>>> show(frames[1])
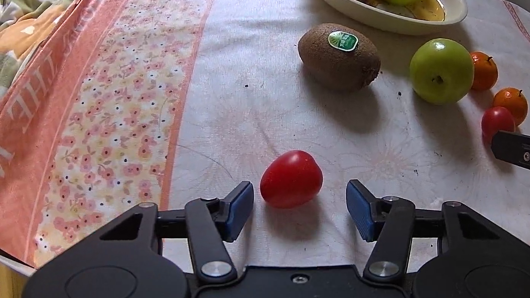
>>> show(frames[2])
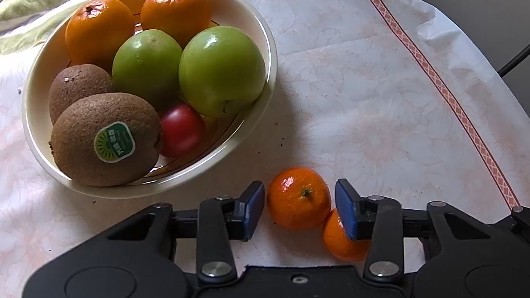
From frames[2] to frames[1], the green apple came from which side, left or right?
Left.
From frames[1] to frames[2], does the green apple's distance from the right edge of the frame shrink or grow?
Grow.
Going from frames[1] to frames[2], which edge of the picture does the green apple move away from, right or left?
Right.
